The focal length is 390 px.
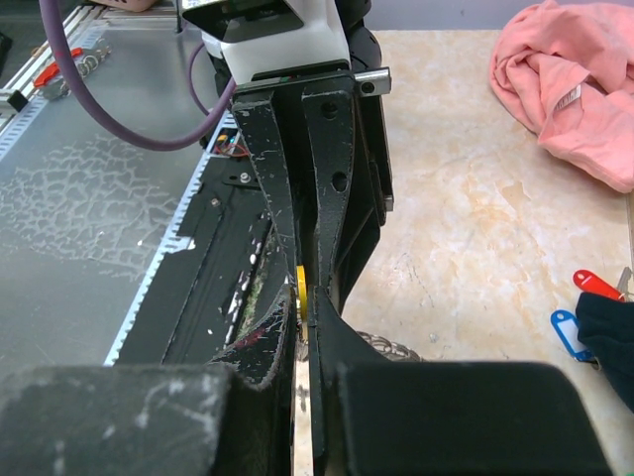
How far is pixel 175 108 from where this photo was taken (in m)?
0.613

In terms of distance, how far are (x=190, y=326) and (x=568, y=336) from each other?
1.239ft

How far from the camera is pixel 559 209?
1.418ft

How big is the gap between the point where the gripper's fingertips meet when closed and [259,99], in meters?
0.091

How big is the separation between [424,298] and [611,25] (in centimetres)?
45.1

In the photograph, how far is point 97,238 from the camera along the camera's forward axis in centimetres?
49.7

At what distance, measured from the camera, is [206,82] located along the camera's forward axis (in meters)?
0.637

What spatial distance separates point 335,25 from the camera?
0.168 metres

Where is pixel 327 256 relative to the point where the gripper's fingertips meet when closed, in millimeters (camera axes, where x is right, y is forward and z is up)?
(9, 38, 13)

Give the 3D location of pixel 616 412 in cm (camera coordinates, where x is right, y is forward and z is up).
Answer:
(25.6, 32.8, -14.6)

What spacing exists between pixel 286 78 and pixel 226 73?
0.905 feet

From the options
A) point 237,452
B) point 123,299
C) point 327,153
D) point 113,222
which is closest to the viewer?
point 237,452

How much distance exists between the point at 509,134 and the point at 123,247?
0.513 metres

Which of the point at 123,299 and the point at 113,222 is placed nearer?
the point at 123,299

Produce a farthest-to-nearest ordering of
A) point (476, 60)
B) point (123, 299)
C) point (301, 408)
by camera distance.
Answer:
point (476, 60) > point (123, 299) > point (301, 408)

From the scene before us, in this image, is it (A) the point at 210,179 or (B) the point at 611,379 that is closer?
(B) the point at 611,379

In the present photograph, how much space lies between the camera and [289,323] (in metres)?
0.104

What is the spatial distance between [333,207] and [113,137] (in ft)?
1.775

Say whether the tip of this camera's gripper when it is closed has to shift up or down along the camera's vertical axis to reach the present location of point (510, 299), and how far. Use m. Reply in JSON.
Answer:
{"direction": "down", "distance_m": 0.039}

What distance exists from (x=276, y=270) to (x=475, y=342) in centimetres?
22.7

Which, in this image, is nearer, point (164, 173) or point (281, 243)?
point (281, 243)

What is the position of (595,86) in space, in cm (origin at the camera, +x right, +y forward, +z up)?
(36.2, 49.7, 20.0)

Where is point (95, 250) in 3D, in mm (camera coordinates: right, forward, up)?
(-280, 487, -12)

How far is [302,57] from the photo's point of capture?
0.568ft

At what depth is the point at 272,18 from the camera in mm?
158

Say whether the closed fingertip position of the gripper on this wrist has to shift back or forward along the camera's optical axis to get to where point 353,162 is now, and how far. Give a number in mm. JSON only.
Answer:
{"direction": "forward", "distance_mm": 31}

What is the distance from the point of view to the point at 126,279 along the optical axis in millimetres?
460
